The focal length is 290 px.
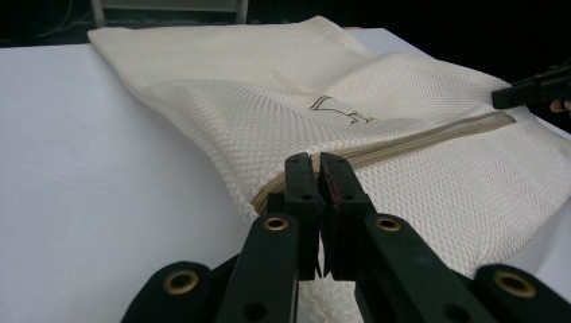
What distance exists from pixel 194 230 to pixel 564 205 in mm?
399

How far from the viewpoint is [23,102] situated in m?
0.26

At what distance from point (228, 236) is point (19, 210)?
137 mm

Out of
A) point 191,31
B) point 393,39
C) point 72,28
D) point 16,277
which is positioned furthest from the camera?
point 72,28

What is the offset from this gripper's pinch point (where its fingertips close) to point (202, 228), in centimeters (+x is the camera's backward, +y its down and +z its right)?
(-9.6, 4.0, -6.9)

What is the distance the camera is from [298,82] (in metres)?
0.37

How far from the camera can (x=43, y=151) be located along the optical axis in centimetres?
22.6

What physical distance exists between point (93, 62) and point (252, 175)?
0.914 feet

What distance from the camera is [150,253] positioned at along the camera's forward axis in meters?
0.19

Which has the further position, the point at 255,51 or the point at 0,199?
the point at 255,51

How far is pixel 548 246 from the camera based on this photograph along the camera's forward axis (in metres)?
0.28

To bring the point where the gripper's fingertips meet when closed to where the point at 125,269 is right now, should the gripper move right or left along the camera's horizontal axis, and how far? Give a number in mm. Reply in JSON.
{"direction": "left", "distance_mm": 108}

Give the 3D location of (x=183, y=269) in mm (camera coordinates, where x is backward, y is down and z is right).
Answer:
(-61, 23, -21)

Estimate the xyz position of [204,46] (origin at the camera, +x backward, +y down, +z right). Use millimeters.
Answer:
(-385, -152, -108)

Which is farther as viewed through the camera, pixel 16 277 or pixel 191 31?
pixel 191 31

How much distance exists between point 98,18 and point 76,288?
5.032ft

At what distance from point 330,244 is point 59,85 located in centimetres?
31.9

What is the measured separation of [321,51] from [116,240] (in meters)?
0.38

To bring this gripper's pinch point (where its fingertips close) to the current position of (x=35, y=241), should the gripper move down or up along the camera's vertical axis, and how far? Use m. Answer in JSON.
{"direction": "down", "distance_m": 0.042}

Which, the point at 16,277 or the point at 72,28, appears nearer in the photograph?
the point at 16,277

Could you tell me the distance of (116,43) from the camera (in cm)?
34.1

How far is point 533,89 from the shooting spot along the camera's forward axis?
343mm

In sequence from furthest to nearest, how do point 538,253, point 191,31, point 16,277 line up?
point 191,31 → point 538,253 → point 16,277

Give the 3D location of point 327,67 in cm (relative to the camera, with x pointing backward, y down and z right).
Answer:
(-42.0, -13.5, 6.1)

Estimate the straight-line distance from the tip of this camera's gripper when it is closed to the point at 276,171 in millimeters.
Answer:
36

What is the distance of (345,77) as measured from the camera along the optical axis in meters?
0.37

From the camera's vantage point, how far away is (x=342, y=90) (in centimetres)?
36.2
